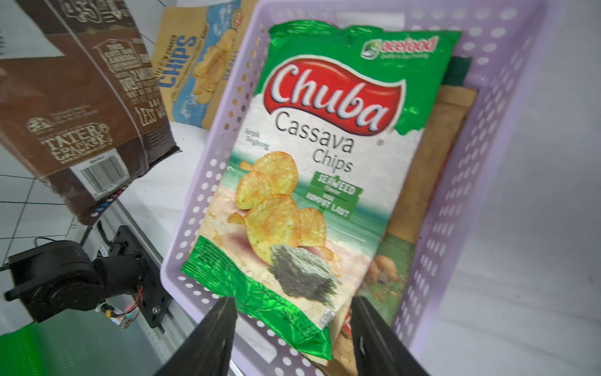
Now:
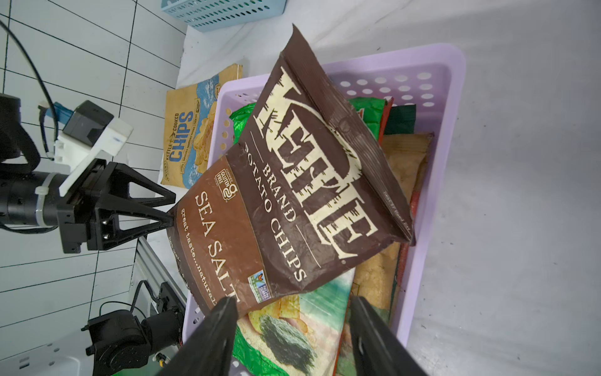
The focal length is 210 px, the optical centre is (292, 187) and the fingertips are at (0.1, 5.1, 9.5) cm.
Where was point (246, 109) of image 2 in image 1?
[287, 27]
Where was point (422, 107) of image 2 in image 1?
[475, 63]
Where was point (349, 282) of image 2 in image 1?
[389, 211]
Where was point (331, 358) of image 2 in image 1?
[359, 284]
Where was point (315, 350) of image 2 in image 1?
[340, 278]
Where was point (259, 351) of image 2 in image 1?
[263, 284]
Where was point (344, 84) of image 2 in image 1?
[416, 15]
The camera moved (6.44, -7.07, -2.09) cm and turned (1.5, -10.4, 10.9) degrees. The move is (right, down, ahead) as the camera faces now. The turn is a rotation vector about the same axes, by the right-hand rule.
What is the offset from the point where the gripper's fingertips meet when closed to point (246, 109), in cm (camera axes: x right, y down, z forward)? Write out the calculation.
Match in image 1: (287, 27)
Lens distortion: small
Without the rotation = (287, 27) rotated by (-1.5, 10.4, -10.9) degrees = (296, 36)
Parallax in y = 36 - 109 = -73 px
Pixels from centre = 36 - 187 = -151 px
Depth = (focal length × move down - pixels from centre × move ahead) / parallax = (210 × (-7.07) - (-151) × (-2.09)) / (-73) = (-1484.7 - 315.59) / (-73) = -1800.29 / (-73) = 24.7 cm
Right of the camera ≈ -5.5 cm
Down from the camera ≈ -8.6 cm
From the fingertips = (right, down, depth) - fingertips = (-5.5, -8.6, 24.7) - (0.1, 5.1, 9.5) = (-5.6, -13.7, 15.2) cm
Would closing now pinch that exact spot? no
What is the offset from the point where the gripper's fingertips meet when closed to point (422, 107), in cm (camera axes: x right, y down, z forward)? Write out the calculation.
Match in image 1: (475, 63)
Lens distortion: small
Without the rotation = (475, 63) rotated by (-1.5, 10.4, -10.9) degrees = (517, 6)
Parallax in y = 6 - 107 = -101 px
Pixels from centre = 6 - 187 = -181 px
Depth = (focal length × move down - pixels from centre × move ahead) / parallax = (210 × (-7.07) - (-181) × (-2.09)) / (-101) = (-1484.7 - 378.29) / (-101) = -1862.99 / (-101) = 18.4 cm
Right of the camera ≈ 11.4 cm
Down from the camera ≈ -6.6 cm
From the fingertips = (right, down, depth) - fingertips = (11.4, -6.6, 18.4) - (0.1, 5.1, 9.5) = (11.3, -11.7, 8.9) cm
Would closing now pinch that exact spot? no
